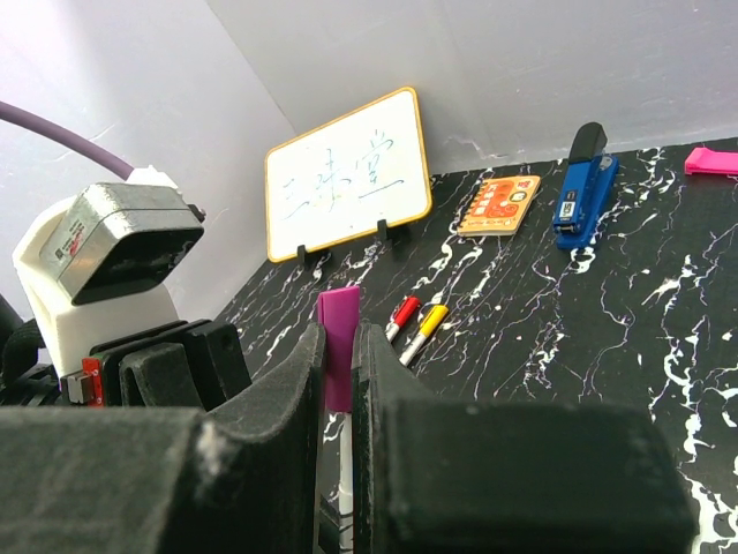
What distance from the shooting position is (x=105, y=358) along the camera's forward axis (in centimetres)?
15.7

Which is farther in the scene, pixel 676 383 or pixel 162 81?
pixel 162 81

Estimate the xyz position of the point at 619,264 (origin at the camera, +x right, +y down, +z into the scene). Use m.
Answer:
(0.235, -0.015, 0.424)

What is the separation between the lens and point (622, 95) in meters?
0.515

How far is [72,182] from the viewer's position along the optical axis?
2.141 ft

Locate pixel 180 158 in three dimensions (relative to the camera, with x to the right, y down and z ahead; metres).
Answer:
(-0.317, -0.205, 0.754)

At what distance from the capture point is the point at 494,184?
608 millimetres

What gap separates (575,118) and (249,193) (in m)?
0.559

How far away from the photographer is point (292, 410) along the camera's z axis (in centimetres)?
7.6

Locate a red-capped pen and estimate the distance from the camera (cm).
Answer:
(403,313), 51.9 cm

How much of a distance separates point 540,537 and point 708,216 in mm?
491

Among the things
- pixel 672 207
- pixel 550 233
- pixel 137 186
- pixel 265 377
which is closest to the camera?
pixel 265 377

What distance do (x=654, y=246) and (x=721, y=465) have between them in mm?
208

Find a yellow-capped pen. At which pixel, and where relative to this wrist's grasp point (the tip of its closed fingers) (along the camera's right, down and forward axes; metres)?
(429,323), offset (0.072, 0.029, 0.337)

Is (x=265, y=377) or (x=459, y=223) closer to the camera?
(x=265, y=377)

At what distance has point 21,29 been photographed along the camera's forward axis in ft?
1.973

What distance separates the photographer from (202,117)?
0.773m

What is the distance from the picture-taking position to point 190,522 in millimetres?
33

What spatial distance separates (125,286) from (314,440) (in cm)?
12.7
